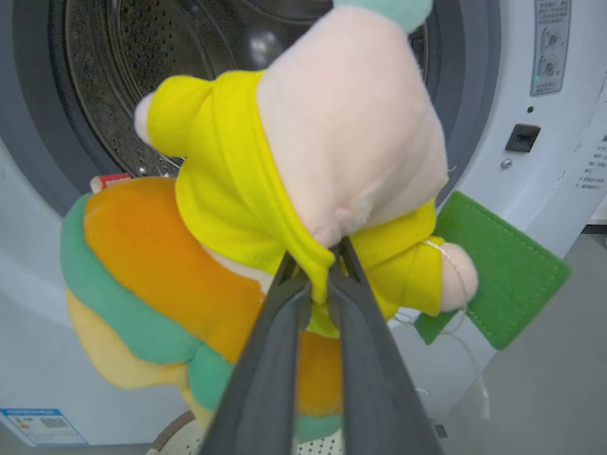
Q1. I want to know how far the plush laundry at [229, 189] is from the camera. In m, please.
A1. Approximately 0.090 m.

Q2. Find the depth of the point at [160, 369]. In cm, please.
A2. 11.3 cm from the camera.

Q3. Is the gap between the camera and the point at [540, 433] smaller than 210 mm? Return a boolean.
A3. false

